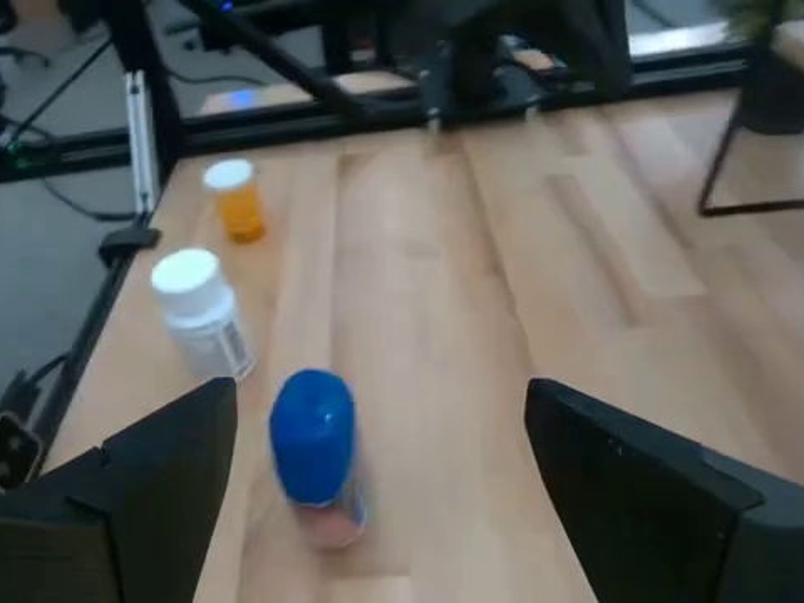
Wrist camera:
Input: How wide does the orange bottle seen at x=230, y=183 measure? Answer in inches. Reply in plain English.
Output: In reality, the orange bottle seen at x=230, y=183 is 1.5 inches wide.
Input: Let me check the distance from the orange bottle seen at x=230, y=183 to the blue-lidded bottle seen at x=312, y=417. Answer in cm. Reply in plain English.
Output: A string stretched from the orange bottle seen at x=230, y=183 to the blue-lidded bottle seen at x=312, y=417 would measure 28.0 centimetres.
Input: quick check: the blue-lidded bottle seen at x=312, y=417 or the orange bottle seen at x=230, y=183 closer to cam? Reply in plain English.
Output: Comparing the blue-lidded bottle seen at x=312, y=417 with the orange bottle seen at x=230, y=183, the nearer to the camera is the blue-lidded bottle.
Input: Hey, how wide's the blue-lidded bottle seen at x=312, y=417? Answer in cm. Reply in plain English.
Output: The breadth of the blue-lidded bottle seen at x=312, y=417 is about 3.8 centimetres.
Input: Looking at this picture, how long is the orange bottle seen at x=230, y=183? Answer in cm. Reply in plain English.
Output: Based on the photo, the length of the orange bottle seen at x=230, y=183 is estimated at 7.6 centimetres.
